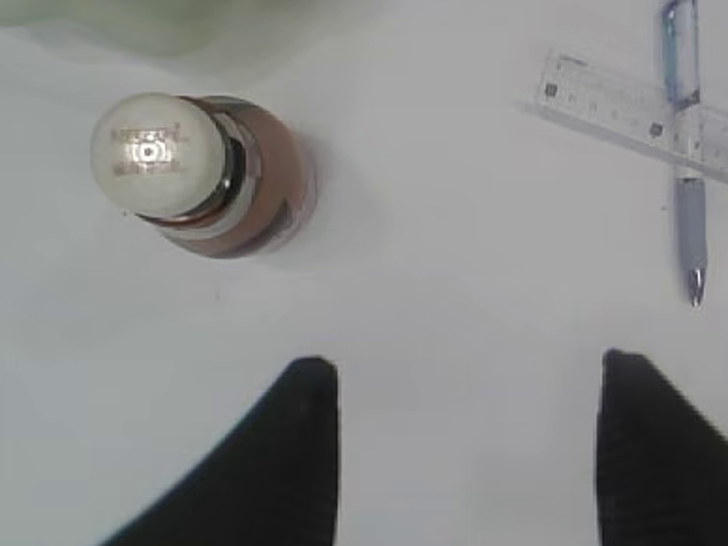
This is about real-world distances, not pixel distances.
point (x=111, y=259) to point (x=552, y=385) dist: 19.7 cm
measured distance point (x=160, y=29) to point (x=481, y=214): 16.0 cm
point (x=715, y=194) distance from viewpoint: 39.8 cm
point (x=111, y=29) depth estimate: 40.5 cm
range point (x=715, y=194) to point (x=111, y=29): 27.5 cm
